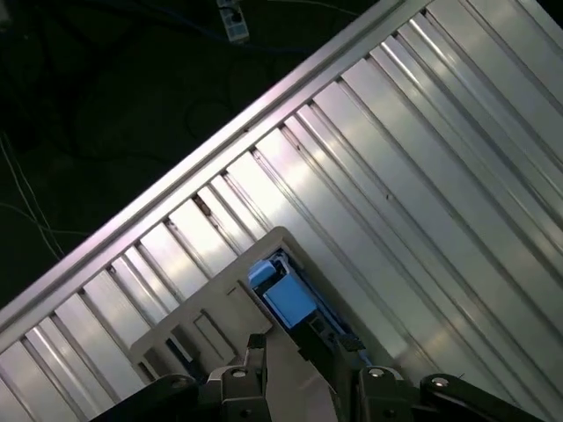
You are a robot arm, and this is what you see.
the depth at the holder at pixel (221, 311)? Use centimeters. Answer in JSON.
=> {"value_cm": 35.6}
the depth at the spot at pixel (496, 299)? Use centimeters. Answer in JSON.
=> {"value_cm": 35.7}
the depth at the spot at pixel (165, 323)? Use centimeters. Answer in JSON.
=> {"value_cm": 35.8}
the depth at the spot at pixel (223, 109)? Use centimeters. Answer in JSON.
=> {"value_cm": 121.6}
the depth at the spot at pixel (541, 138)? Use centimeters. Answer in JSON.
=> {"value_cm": 36.3}
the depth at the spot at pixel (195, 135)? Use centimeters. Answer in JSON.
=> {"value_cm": 121.6}
